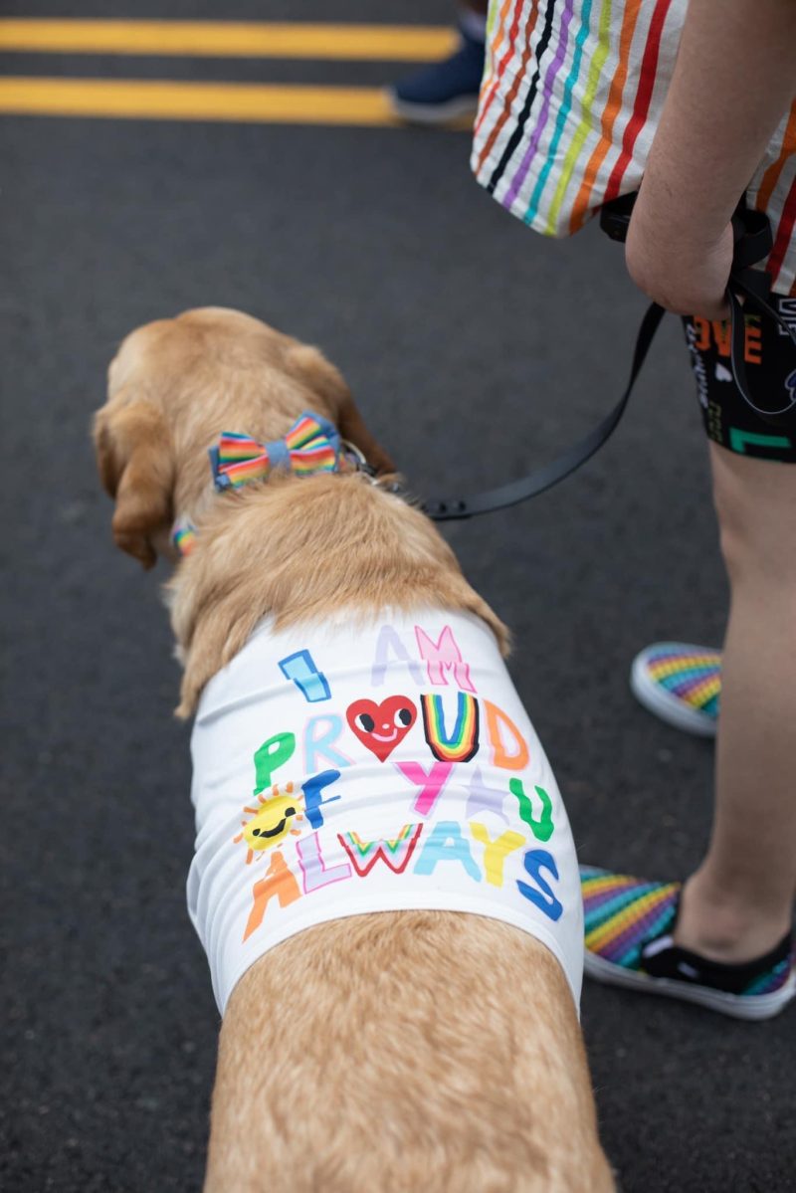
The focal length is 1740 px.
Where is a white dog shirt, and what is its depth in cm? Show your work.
Location: (374, 791)
Edge pixels: (195, 777), (560, 802)
Apparent size = √((560 − 195)² + (802 − 777)²) = 366 px
Real size ≈ 23.4 cm
Distance = focal length × real size / apparent size = 1740 × 23.4 / 366 = 111.2 cm
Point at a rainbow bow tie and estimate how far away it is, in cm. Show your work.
Location: (279, 454)
Edge pixels: (211, 467), (339, 439)
Apparent size = √((339 − 211)² + (467 − 439)²) = 131 px
Real size ≈ 9.7 cm
Distance = focal length × real size / apparent size = 1740 × 9.7 / 131 = 128.8 cm
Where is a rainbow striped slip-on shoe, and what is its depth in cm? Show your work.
Location: (680, 685)
Edge pixels: (644, 649), (715, 720)
Apparent size = √((715 − 644)² + (720 − 649)²) = 100 px
Real size ≈ 9.6 cm
Distance = focal length × real size / apparent size = 1740 × 9.6 / 100 = 167.0 cm
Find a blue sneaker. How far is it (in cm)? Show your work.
Location: (442, 86)
Edge pixels: (401, 118), (485, 52)
Apparent size = √((485 − 401)² + (118 − 52)²) = 107 px
Real size ≈ 15.3 cm
Distance = focal length × real size / apparent size = 1740 × 15.3 / 107 = 248.8 cm
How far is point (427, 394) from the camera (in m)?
2.046
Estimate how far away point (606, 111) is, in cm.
113.2
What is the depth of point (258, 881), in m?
1.088
